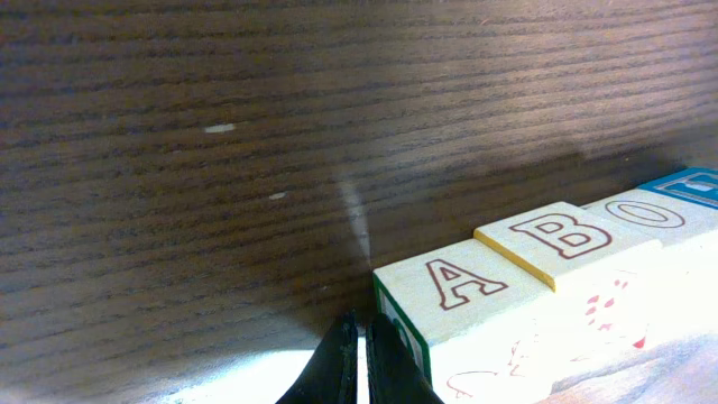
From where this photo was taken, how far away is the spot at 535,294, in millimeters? 75 mm
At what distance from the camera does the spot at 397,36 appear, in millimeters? 78 mm
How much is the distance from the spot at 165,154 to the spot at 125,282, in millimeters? 28 mm
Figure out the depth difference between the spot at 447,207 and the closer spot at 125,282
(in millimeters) 22 mm
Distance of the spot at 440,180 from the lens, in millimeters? 93 mm
